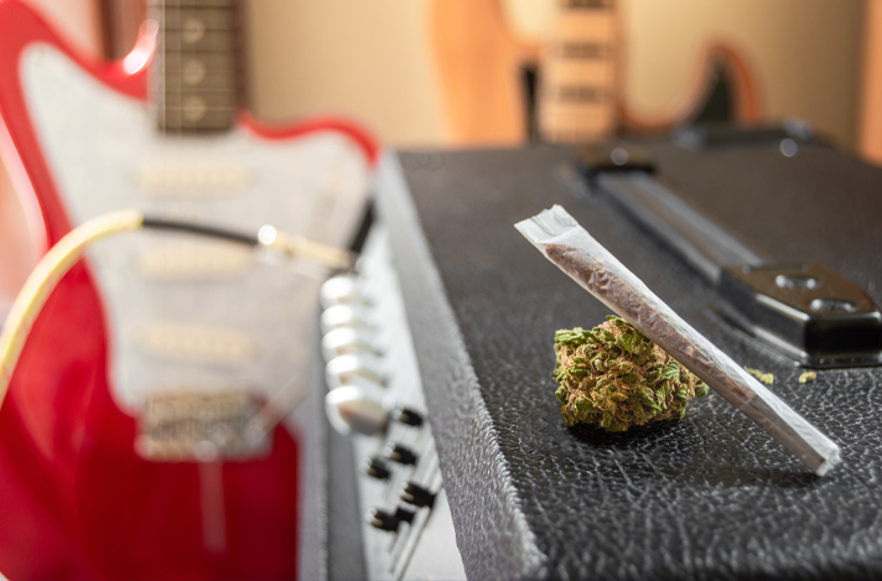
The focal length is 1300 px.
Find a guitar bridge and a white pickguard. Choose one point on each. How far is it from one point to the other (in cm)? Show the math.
Guitar bridge: pixel (201, 428), depth ~ 85.2 cm
White pickguard: pixel (185, 274), depth ~ 85.7 cm
Difference across the image ~ 10.1 cm
Depth difference = 85.7 - 85.2 = 0.5 cm
Distance = sqrt(difference across the image**2 + depth difference**2) = sqrt(10.1**2 + 0.5**2) = 10.1 cm
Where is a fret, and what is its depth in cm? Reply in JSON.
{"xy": [197, 41], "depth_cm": 85.4}
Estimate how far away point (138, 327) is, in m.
0.855
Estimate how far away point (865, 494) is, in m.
0.451
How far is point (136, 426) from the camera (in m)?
0.844
